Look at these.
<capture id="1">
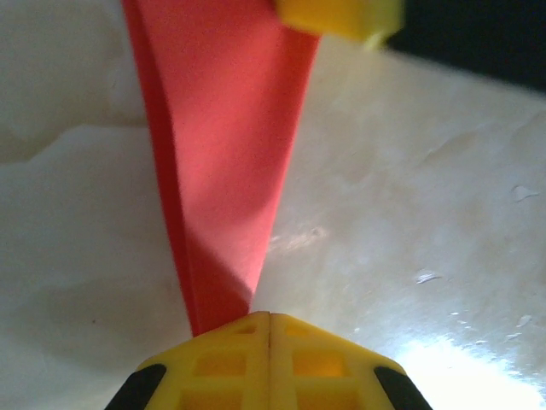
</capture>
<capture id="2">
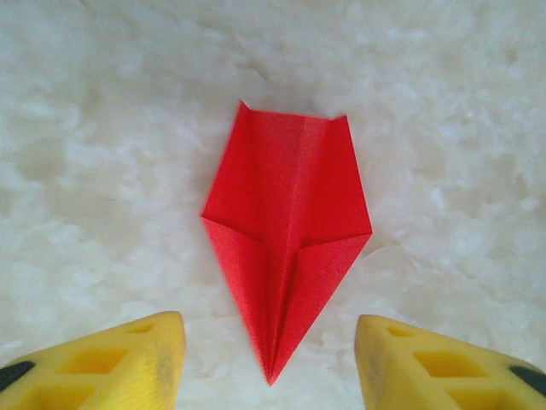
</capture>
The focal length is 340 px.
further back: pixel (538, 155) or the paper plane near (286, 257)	pixel (538, 155)
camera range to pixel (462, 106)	0.283 m
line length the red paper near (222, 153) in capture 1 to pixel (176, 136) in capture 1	0.011 m
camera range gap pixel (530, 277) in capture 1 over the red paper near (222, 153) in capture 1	0.074 m
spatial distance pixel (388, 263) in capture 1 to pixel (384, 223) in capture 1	0.015 m
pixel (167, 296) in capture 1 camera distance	0.086 m
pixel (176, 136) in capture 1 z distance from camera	0.073 m
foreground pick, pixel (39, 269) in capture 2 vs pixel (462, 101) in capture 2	pixel (39, 269) in capture 2
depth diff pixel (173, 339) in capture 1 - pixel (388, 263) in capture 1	-0.023 m
